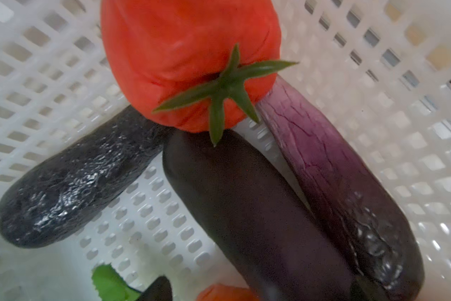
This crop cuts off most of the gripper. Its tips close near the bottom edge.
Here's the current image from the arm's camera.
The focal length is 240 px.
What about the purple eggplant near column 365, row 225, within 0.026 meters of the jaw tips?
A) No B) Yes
A
